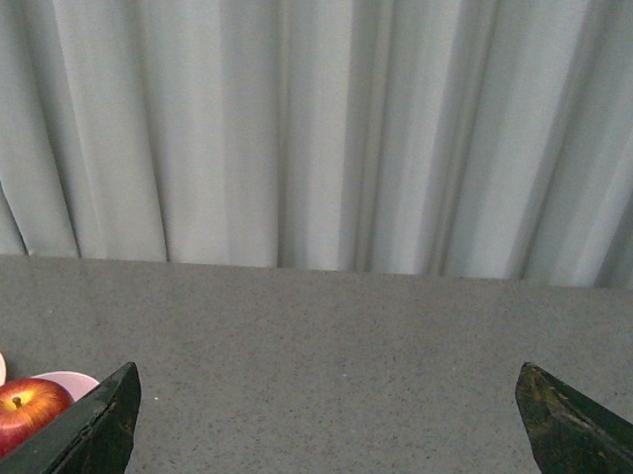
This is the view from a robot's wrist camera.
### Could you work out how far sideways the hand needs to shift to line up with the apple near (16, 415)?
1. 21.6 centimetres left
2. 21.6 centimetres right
1

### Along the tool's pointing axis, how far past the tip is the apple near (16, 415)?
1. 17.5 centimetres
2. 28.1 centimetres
1

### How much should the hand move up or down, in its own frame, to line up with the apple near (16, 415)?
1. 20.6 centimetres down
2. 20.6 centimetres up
1

